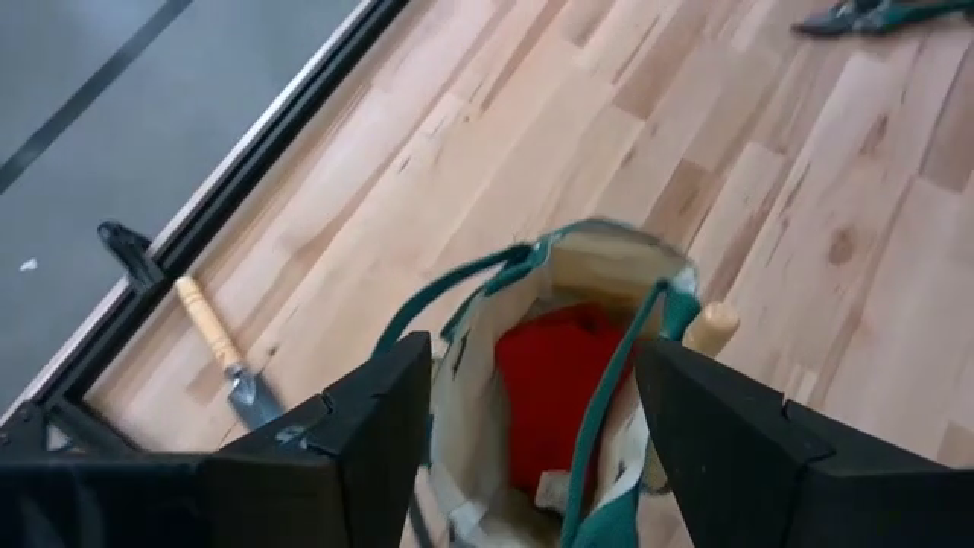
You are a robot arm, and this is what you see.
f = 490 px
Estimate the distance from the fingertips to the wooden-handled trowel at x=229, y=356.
Approx. 36.2 centimetres.

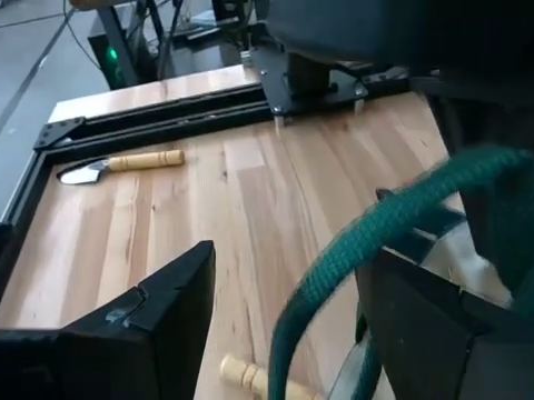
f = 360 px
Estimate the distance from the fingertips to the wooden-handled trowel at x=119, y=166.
Approx. 39.0 centimetres.

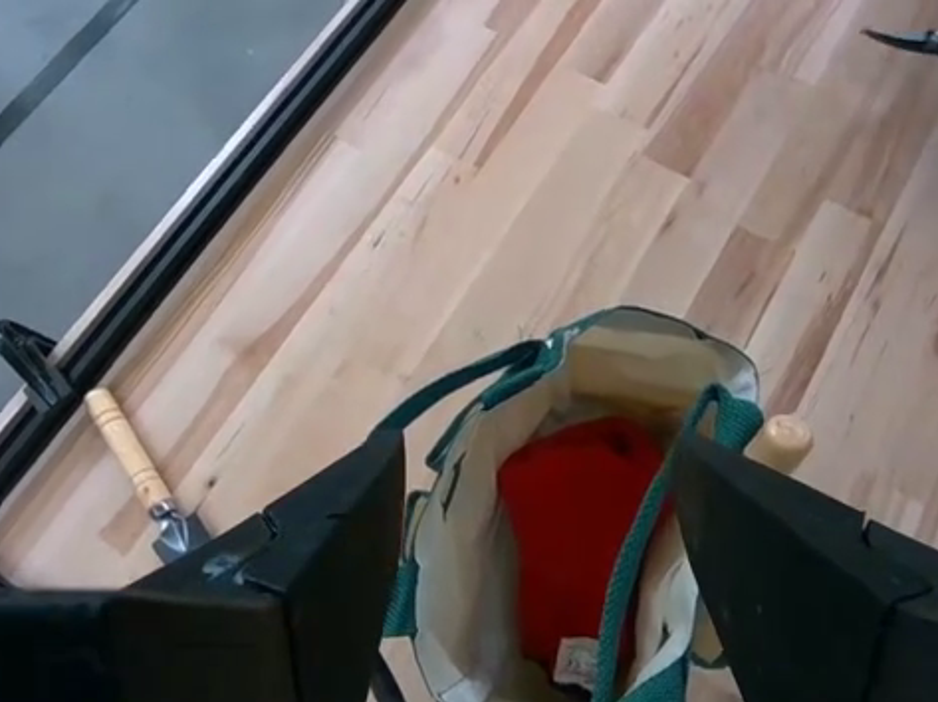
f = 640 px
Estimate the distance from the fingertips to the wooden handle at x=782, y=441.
Approx. 14.5 centimetres.

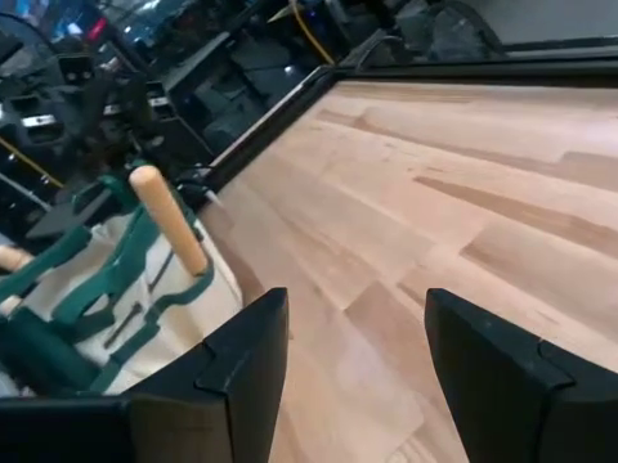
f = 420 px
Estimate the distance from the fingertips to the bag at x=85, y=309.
Approx. 23.0 centimetres.

